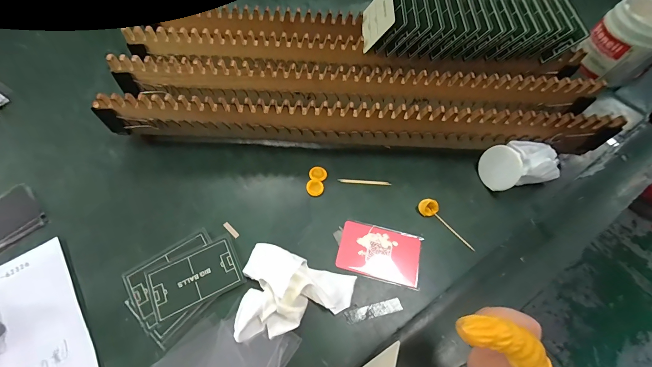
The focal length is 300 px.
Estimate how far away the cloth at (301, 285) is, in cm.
28.7
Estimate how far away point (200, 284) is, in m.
0.30
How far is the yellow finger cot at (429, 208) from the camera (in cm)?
34.4
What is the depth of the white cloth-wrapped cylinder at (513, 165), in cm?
35.8
